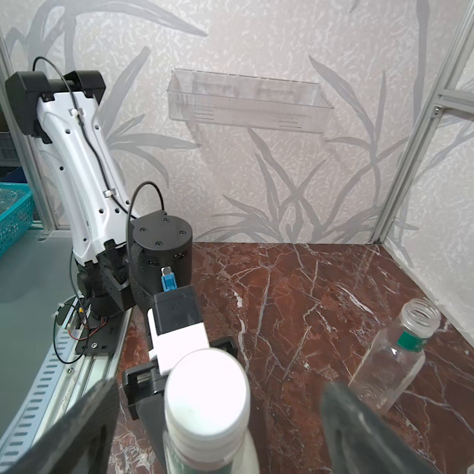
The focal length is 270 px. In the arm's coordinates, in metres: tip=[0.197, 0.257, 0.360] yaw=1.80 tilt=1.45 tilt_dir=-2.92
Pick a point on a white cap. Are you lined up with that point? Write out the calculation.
White cap: pixel (206, 384)
Where the gripper would land if it went straight down: (215, 429)
Offset right in the image ≈ -0.004 m
Offset up in the image ≈ 0.016 m
Image right, in the arm's axes = (cos(yaw), sin(yaw)) = (cos(1.80), sin(1.80)) = (-0.227, 0.974)
Image up, in the arm's axes = (-sin(yaw), cos(yaw)) = (-0.974, -0.227)
Move = offset right × image right + offset up × image up = -0.004 × (-0.227, 0.974) + 0.016 × (-0.974, -0.227) = (-0.015, -0.008) m
Goal = tip + move = (0.197, 0.257) + (-0.015, -0.008) = (0.182, 0.249) m
Length of the move = √((-0.015)² + (-0.008)²) = 0.017 m
Lined up (within 0.02 m)? 0.017 < 0.02, so yes
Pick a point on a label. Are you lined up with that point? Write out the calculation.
Label: pixel (412, 343)
Where the gripper would land if it went straight down: (215, 429)
Offset right in the image ≈ 0.265 m
Offset up in the image ≈ 0.172 m
Image right, in the arm's axes = (cos(yaw), sin(yaw)) = (cos(1.80), sin(1.80)) = (-0.227, 0.974)
Image up, in the arm's axes = (-sin(yaw), cos(yaw)) = (-0.974, -0.227)
Move = offset right × image right + offset up × image up = 0.265 × (-0.227, 0.974) + 0.172 × (-0.974, -0.227) = (-0.228, 0.219) m
Goal = tip + move = (0.197, 0.257) + (-0.228, 0.219) = (-0.031, 0.476) m
Length of the move = √((-0.228)² + 0.219²) = 0.316 m
Lined up (within 0.02 m)? 0.316 ≥ 0.02, so no
